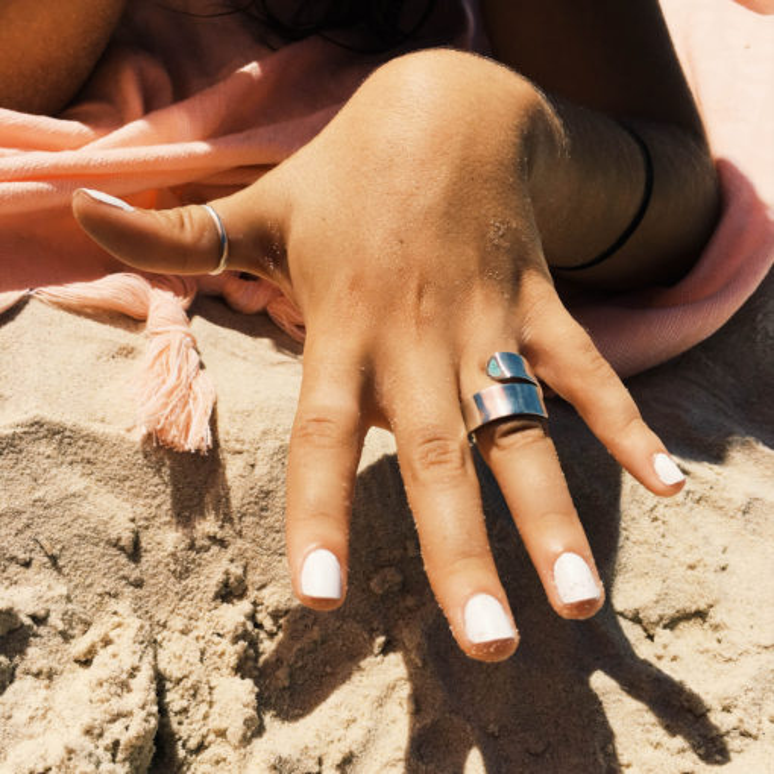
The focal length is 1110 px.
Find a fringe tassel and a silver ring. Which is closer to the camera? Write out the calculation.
Fringe tassel: at (164, 355), depth ≈ 34.9 cm
Silver ring: at (504, 393), depth ≈ 29.0 cm
Compare the depths: 29.0 < 34.9
Closer: silver ring
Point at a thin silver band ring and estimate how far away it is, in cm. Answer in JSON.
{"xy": [222, 242], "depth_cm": 31.3}
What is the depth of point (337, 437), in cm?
28.3
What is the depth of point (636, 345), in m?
0.41
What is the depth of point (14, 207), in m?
0.37
